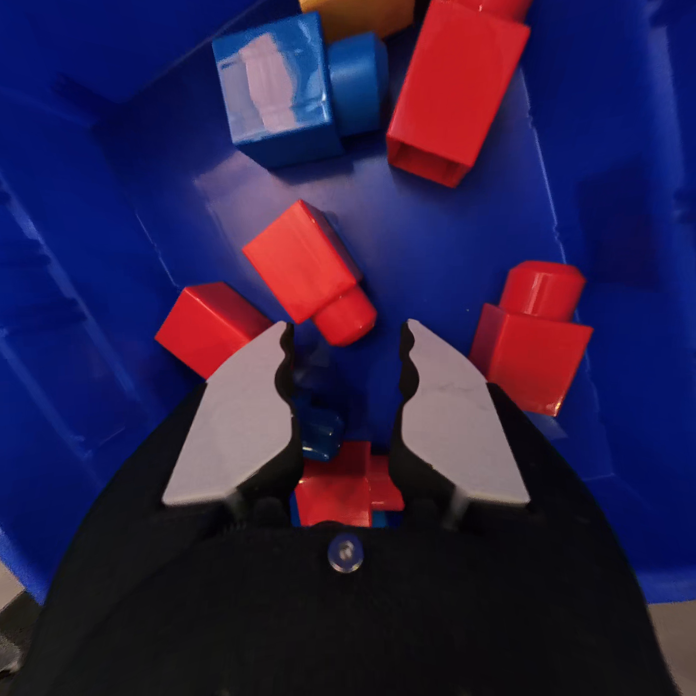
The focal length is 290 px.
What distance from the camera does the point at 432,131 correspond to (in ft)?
0.317

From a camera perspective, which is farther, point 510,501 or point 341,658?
point 510,501

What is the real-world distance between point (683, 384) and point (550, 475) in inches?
2.98

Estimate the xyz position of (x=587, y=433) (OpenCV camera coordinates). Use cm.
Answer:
(12.4, 4.4, 15.1)

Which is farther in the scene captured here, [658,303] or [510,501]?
[658,303]

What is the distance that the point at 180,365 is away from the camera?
14.8 cm

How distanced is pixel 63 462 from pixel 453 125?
0.170 metres

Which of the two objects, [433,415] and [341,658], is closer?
[341,658]

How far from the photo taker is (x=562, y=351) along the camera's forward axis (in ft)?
0.363

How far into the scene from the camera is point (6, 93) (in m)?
0.113

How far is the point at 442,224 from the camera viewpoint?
133mm

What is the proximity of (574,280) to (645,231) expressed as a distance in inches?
0.86

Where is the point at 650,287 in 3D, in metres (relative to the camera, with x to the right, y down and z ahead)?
(0.099, -0.020, 0.095)

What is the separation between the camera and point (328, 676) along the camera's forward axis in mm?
37

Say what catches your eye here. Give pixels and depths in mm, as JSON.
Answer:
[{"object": "blue bin", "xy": [113, 263], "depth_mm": 132}, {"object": "tilted red block", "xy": [309, 271], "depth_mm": 114}]

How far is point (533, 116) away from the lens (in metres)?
0.116

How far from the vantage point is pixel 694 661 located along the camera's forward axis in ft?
0.615

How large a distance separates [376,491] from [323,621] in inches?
4.51
